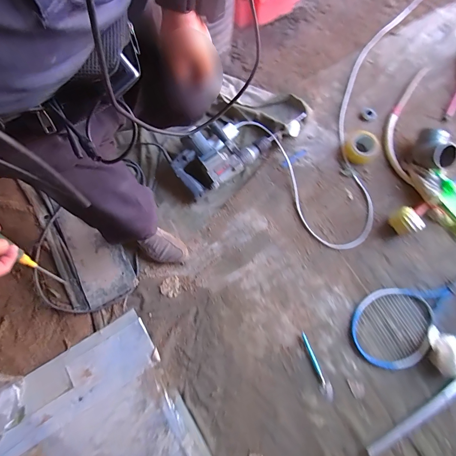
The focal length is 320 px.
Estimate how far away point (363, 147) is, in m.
1.185
